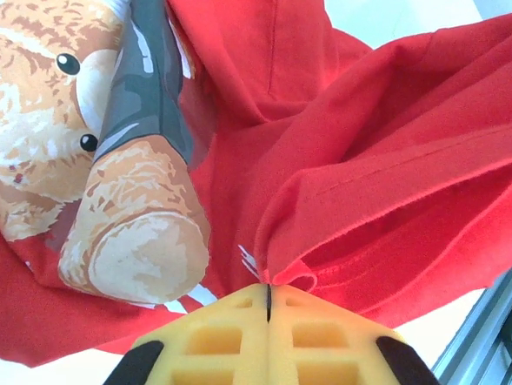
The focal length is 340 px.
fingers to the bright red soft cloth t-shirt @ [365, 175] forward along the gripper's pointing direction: 10 millimetres
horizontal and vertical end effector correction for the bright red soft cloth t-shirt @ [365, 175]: right: 24 millimetres, then up: 34 millimetres
